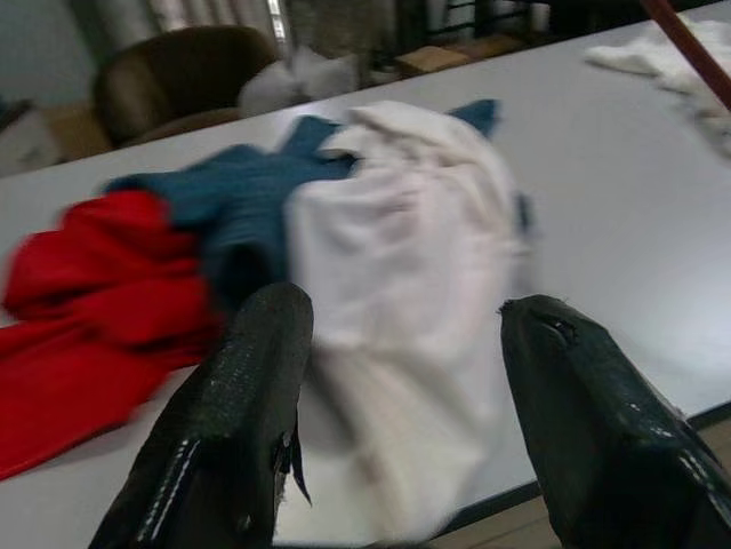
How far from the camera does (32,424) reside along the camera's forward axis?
25.0 centimetres

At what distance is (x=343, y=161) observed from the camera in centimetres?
46.2

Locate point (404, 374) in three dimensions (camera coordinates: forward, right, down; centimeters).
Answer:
(22.8, 1.9, 4.6)

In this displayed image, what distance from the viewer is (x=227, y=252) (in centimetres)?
21.0

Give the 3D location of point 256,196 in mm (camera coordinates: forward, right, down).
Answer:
(236, -56, -43)

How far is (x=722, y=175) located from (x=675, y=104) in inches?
7.01

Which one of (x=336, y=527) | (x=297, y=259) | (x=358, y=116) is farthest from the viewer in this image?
(x=358, y=116)

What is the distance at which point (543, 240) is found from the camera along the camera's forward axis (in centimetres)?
34.5

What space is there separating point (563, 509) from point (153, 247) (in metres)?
0.310

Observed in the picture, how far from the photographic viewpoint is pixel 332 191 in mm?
273

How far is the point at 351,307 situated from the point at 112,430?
0.148 meters

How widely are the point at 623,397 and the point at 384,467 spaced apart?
0.149 meters

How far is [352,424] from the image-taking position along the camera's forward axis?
217 millimetres

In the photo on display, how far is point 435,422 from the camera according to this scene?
218 mm

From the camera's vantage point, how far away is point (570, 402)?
0.226ft

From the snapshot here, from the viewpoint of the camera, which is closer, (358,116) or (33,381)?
(33,381)

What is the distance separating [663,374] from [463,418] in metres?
0.111

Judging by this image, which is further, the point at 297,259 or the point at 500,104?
the point at 500,104

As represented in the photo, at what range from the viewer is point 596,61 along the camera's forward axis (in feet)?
2.206

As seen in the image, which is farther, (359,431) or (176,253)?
(176,253)

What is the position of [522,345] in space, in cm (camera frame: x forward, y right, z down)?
(8.9, 3.0, 1.3)

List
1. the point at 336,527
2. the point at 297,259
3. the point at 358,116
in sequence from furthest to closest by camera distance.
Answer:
the point at 358,116 > the point at 297,259 > the point at 336,527

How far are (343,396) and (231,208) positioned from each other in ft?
0.353
